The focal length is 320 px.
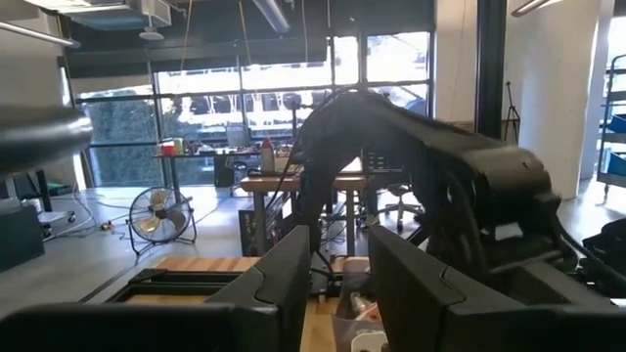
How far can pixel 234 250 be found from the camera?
301.8 centimetres

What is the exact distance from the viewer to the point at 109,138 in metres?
4.777

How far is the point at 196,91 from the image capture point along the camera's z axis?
4.576 metres

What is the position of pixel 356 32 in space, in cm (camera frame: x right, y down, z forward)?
(55.6, -196.3, 423.5)

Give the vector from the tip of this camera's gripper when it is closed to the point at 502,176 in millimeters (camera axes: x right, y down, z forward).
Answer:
(111, -21, 95)

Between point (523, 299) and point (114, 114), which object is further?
point (114, 114)

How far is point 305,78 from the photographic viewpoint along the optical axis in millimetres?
4409

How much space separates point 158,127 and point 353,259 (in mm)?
4782

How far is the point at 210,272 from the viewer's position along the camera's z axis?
0.747m

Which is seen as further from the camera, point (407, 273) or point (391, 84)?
point (391, 84)

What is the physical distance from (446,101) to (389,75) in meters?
0.820

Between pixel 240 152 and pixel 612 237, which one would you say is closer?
pixel 612 237

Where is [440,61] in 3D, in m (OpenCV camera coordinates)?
(1.605, -1.508, 4.028)

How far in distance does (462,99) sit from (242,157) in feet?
10.042

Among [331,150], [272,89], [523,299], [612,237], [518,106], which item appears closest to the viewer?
[523,299]

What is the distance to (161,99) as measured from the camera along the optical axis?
4.632 meters

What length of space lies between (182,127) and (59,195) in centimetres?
201.7

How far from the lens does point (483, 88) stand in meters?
0.544

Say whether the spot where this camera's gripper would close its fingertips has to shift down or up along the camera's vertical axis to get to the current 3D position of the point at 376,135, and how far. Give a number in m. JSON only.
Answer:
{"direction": "up", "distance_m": 0.062}

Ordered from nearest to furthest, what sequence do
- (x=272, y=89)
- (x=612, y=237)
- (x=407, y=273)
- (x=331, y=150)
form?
1. (x=407, y=273)
2. (x=331, y=150)
3. (x=612, y=237)
4. (x=272, y=89)

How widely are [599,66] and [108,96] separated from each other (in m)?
6.415

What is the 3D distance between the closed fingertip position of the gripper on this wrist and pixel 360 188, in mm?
1832

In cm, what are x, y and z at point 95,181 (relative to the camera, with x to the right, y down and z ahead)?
(-342.1, 3.7, 488.8)

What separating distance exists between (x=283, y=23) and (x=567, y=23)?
10.845ft

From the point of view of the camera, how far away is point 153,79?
4.596 metres

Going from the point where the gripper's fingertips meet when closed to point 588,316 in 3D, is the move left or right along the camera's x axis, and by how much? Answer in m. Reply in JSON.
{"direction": "right", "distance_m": 0.020}

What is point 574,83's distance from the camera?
352.8 centimetres
